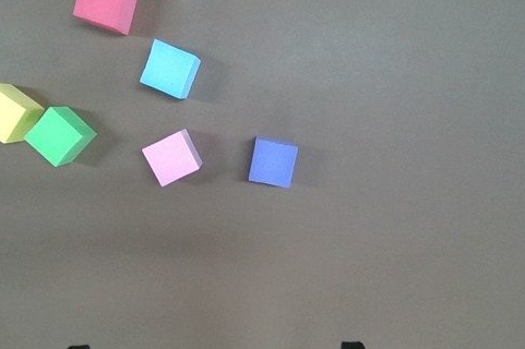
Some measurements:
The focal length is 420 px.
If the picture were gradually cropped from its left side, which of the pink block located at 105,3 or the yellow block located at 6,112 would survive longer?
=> The pink block.
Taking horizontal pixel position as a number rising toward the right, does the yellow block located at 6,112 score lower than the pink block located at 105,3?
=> Yes.
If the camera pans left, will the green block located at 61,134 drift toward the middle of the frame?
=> Yes.
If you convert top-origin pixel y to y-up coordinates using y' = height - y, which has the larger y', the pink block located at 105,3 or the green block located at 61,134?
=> The pink block.
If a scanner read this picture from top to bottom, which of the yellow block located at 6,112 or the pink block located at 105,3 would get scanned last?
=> The yellow block.
